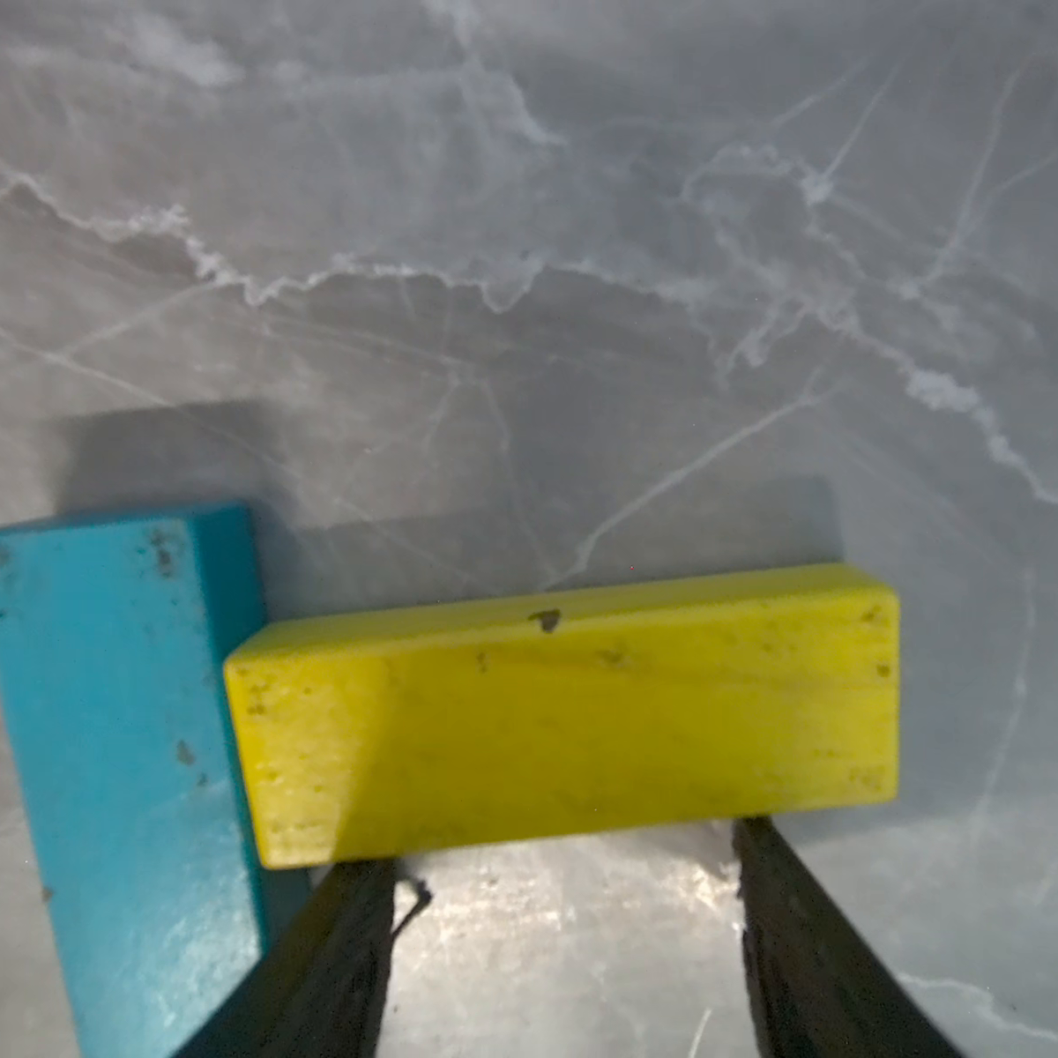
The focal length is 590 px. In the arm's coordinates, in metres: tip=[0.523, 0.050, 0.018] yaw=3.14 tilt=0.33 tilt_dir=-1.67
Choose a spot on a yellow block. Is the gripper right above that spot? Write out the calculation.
Yellow block: at (568, 716)
Spot straight below the gripper: (573, 837)
Gap right in the picture ≈ -0.001 m
Gap up in the picture ≈ 0.027 m
Picture right, in the arm's axes = (cos(yaw), sin(yaw)) = (cos(3.14), sin(3.14)) = (-1.000, 0.002)
Picture up, in the arm's axes = (-sin(yaw), cos(yaw)) = (-0.002, -1.000)
Move = gap right × picture right + gap up × picture up = -0.001 × (-1.000, 0.002) + 0.027 × (-0.002, -1.000) = (0.001, -0.027) m
New position = tip + move = (0.523, 0.050) + (0.001, -0.027) = (0.524, 0.023) m
Distance to move = √(0.001² + (-0.027)²) = 0.027 m
Lined up (within 0.02 m)? 0.027 ≥ 0.02, so no
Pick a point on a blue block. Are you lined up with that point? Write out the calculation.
Blue block: at (109, 716)
Spot straight below the gripper: (573, 837)
Gap right in the picture ≈ -0.062 m
Gap up in the picture ≈ 0.028 m
Picture right, in the arm's axes = (cos(yaw), sin(yaw)) = (cos(3.14), sin(3.14)) = (-1.000, 0.002)
Picture up, in the arm's axes = (-sin(yaw), cos(yaw)) = (-0.002, -1.000)
Move = gap right × picture right + gap up × picture up = -0.062 × (-1.000, 0.002) + 0.028 × (-0.002, -1.000) = (0.062, -0.028) m
New position = tip + move = (0.523, 0.050) + (0.062, -0.028) = (0.585, 0.022) m
Distance to move = √(0.062² + (-0.028)²) = 0.068 m
Lined up (within 0.02 m)? 0.068 ≥ 0.02, so no
